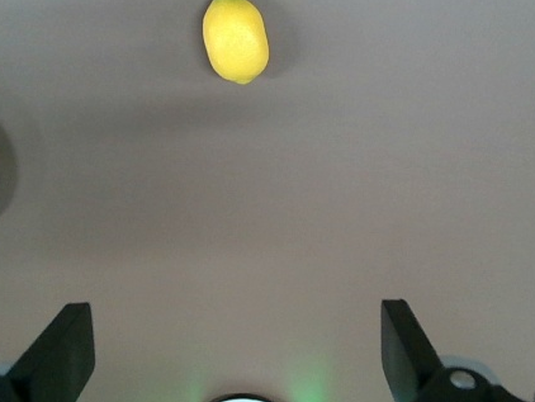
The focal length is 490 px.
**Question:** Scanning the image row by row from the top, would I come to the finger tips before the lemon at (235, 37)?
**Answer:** no

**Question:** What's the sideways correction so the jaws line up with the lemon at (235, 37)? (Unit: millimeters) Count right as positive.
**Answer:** -19

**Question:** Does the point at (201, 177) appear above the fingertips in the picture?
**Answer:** yes

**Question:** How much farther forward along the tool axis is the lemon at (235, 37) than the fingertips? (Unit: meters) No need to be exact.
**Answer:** 0.30

